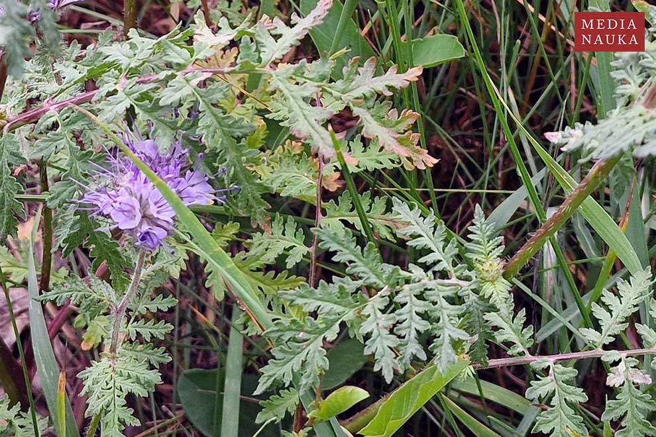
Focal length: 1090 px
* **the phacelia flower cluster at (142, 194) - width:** 3.8 cm
